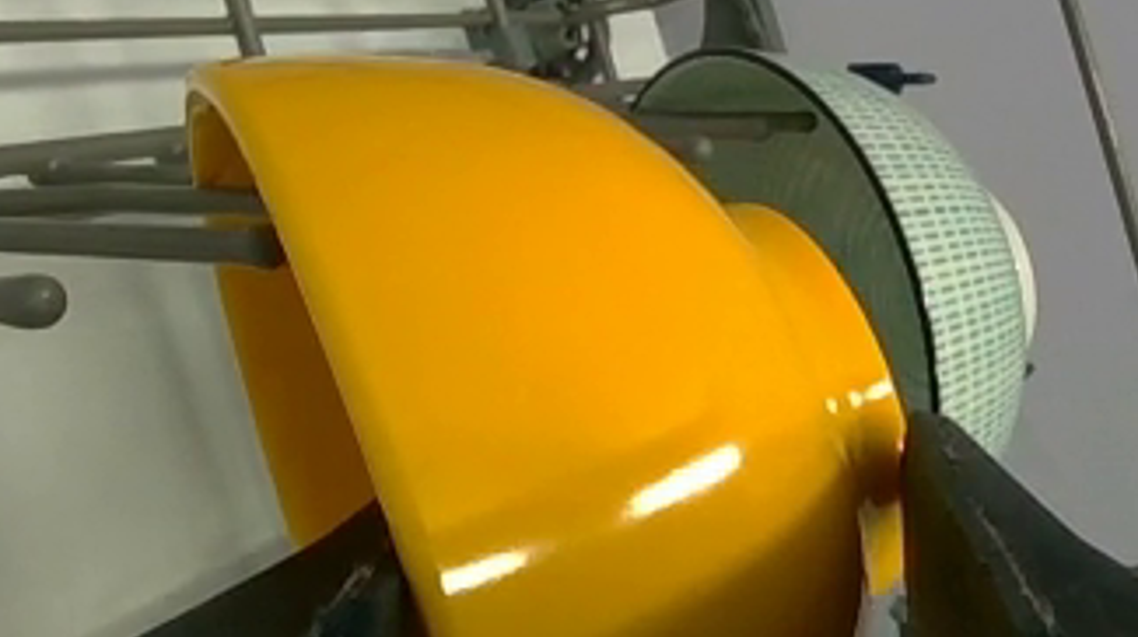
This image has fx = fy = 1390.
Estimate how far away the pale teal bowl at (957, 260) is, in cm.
27.2
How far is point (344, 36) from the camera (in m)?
0.364
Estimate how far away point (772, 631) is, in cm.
12.2
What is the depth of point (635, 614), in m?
0.113
